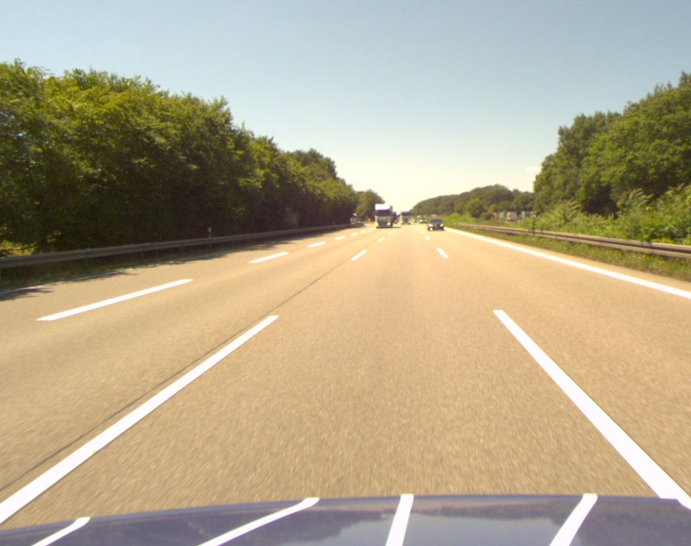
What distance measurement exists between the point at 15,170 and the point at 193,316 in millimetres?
13007

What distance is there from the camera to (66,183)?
21.9 m

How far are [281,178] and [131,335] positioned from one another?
4221 cm

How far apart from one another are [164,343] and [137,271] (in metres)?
12.8

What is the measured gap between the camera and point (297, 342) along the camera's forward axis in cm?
770

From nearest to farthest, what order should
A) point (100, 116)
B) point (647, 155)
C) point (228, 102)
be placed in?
point (100, 116)
point (228, 102)
point (647, 155)

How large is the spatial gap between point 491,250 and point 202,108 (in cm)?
1887

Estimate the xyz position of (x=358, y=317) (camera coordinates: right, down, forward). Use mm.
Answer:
(280, 717, 9277)

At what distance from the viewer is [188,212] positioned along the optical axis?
33564 millimetres

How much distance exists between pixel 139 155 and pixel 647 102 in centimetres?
5781

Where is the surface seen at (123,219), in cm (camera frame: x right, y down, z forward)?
(-1050, -271, 2756)

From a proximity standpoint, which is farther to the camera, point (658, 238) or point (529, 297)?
point (658, 238)

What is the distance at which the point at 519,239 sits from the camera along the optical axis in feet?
95.6

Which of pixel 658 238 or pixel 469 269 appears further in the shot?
pixel 469 269

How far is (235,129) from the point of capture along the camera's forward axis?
39.3 meters

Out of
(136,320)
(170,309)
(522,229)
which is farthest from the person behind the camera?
(522,229)

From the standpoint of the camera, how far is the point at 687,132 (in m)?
51.6

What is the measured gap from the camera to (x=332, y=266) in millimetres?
19081

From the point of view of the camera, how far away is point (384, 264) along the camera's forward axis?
19.1m

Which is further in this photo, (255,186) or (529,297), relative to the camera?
(255,186)

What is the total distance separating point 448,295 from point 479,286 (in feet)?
4.55

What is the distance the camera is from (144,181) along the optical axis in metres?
28.4

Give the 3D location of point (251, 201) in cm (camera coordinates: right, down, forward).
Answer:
(-761, -617, 4666)
